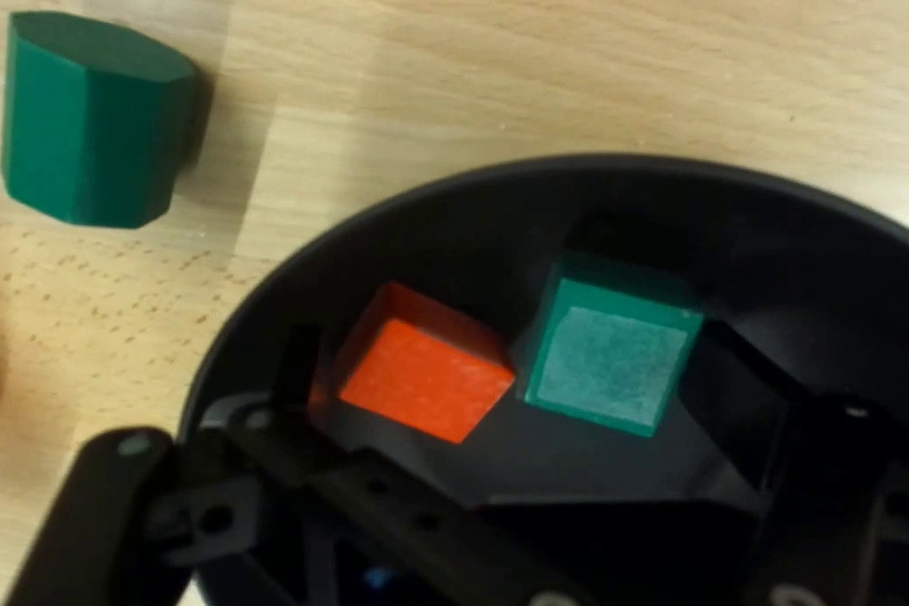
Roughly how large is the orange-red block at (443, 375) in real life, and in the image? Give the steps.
Physical size: about 4.0 cm
Opposite edges: (351, 333), (497, 400)
Size in pixels = sqrt((497 - 351)^2 + (400 - 333)^2) = 161 px
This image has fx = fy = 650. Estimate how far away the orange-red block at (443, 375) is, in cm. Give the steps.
Depth = focal length * physical size / size in pixels = 650 * 4.0 / 161 = 16.1 cm
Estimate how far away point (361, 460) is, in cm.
9.4
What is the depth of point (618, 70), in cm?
14.8
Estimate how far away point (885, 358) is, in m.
0.152
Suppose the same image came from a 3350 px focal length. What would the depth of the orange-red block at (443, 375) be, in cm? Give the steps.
Depth = focal length * physical size / size in pixels = 3350 * 4.0 / 161 = 83.2 cm
